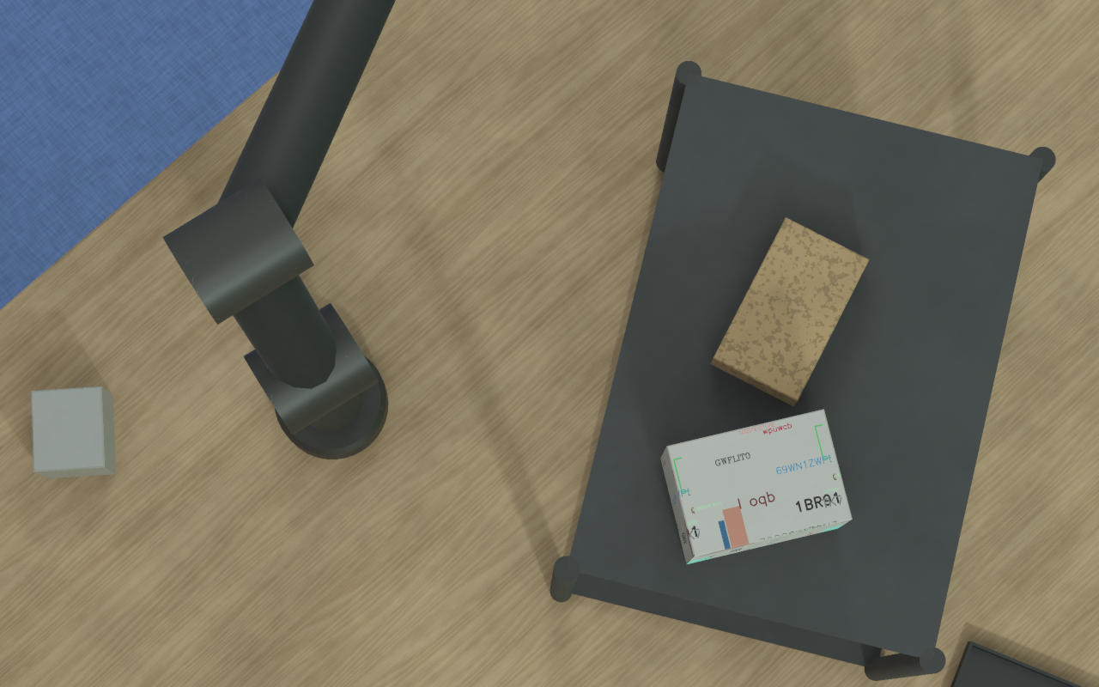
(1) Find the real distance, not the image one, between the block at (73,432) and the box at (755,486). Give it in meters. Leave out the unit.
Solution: 0.56
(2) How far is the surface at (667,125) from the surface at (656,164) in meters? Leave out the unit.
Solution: 0.13
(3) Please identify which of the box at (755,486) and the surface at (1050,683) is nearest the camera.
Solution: box at (755,486)
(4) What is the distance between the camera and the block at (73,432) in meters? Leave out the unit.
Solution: 1.75
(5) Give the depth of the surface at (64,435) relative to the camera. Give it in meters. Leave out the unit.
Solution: 1.75
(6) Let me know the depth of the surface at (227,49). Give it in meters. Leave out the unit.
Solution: 2.64
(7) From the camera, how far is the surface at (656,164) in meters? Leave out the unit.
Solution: 1.84
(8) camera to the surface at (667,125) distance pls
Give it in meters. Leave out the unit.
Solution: 1.71
